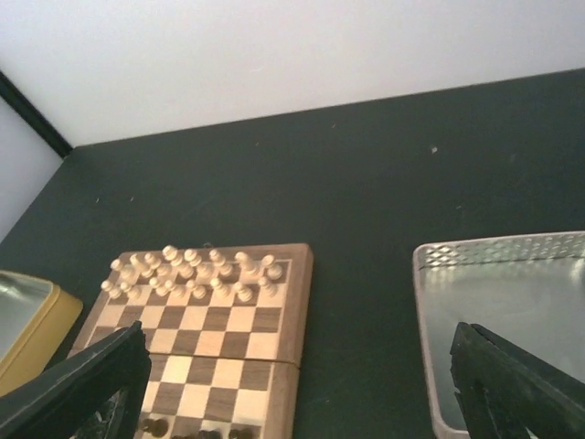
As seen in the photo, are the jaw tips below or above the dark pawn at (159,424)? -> Above
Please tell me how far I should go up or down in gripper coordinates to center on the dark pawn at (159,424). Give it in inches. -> Down 10.2 in
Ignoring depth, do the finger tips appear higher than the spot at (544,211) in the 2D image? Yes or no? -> No
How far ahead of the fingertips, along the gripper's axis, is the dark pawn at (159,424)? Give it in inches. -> Approximately 5.9 in
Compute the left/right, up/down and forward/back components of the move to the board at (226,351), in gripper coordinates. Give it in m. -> Left 0.073 m, down 0.220 m and forward 0.208 m
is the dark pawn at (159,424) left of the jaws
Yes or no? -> Yes
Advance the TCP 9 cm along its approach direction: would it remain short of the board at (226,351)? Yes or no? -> Yes
